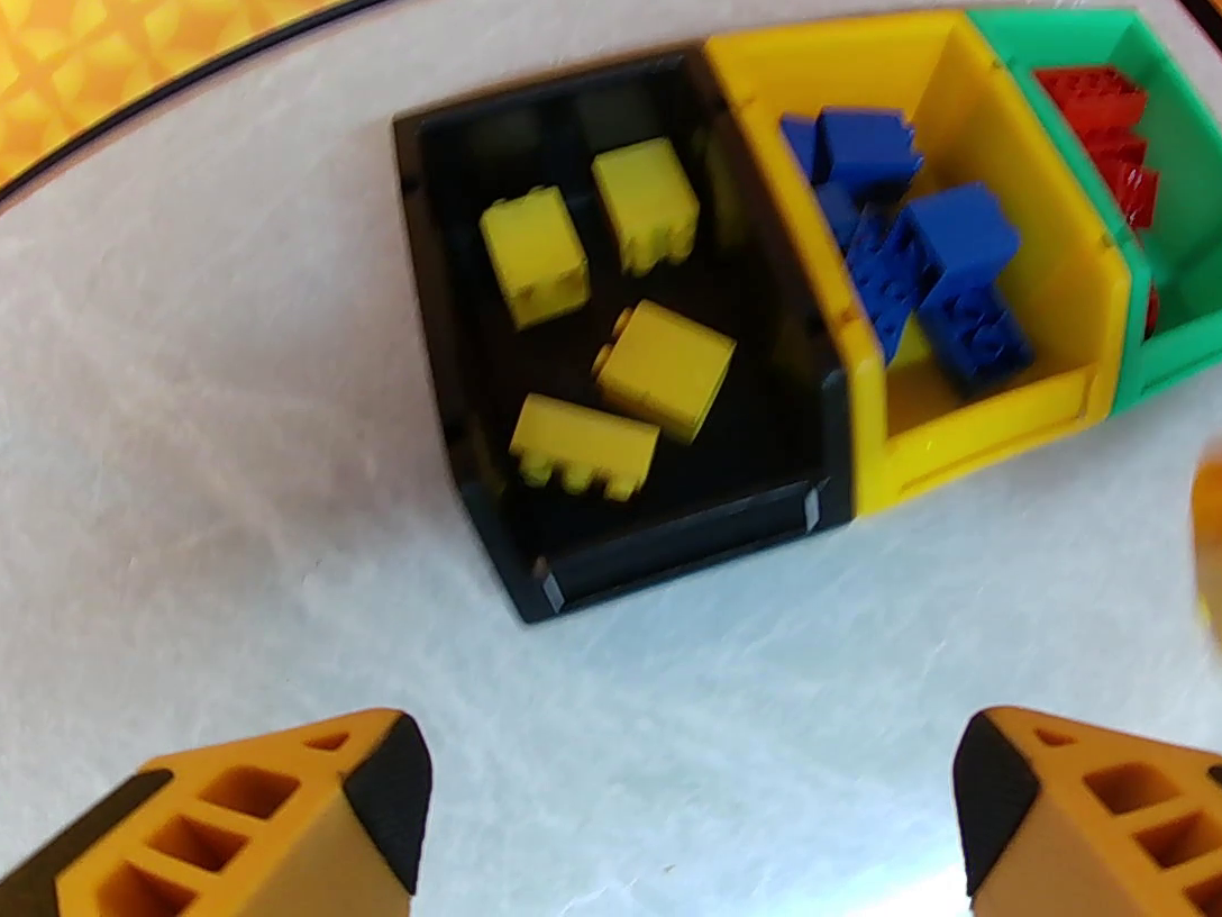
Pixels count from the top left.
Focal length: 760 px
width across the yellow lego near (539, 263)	3 centimetres
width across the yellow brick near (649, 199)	3 centimetres
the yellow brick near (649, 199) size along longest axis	5 centimetres
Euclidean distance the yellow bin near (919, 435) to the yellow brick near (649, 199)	14 centimetres
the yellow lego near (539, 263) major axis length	5 centimetres
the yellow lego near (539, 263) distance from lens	28 centimetres
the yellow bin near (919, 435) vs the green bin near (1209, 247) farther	the green bin
